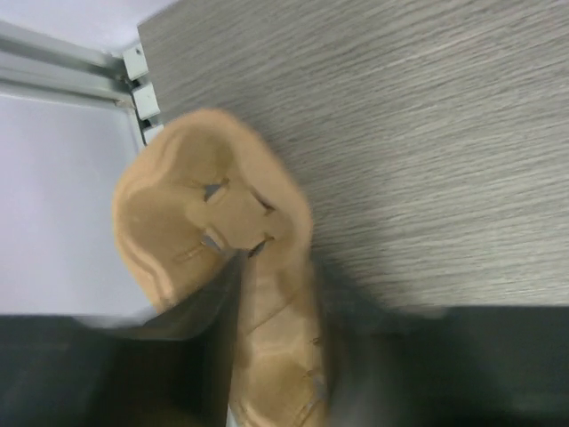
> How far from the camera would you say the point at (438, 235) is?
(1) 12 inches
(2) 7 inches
2
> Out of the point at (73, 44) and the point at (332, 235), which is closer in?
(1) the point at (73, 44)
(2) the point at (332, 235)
2
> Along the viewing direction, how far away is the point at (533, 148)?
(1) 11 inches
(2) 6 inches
2
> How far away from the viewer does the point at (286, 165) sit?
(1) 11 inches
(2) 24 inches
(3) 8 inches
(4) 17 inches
3
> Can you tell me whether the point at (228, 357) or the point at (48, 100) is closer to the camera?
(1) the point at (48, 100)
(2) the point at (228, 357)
2
